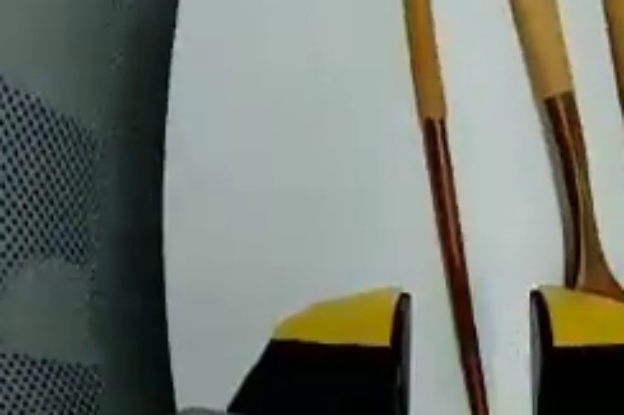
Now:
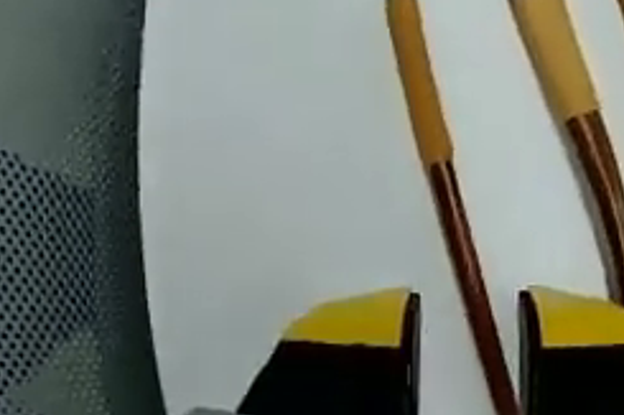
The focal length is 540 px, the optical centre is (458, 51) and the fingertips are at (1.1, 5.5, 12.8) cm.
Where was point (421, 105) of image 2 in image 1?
[423, 71]
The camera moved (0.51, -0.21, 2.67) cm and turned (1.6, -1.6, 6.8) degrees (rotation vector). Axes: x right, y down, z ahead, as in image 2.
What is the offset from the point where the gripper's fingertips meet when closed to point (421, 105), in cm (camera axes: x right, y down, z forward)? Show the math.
In image 1: (423, 71)
Lens distortion: small
Without the rotation = (423, 71) rotated by (-1.6, 1.6, -6.8) degrees = (442, 89)
Parallax in x = 442 − 421 = 21 px
Pixels from centre = 442 − 458 = -16 px
Depth = (focal length × move right − pixels from centre × move ahead) / parallax = (540 × 0.51 − (-16) × 2.67) / 21 = (275.4 − (-42.72)) / 21 = 318.12 / 21 = 15.1 cm
Right of the camera = (x − centre x) × depth / focal length = (421 − 458) × 15.1 / 540 = -1.0 cm
Down from the camera = (y − centre y) × depth / focal length = (105 − 51) × 15.1 / 540 = 1.5 cm
Offset = (right, down, depth) − fingertips = (-1.0, 1.5, 15.1) − (1.1, 5.5, 12.8) = (-2.1, -4.0, 2.3) cm
Between the fingers? no
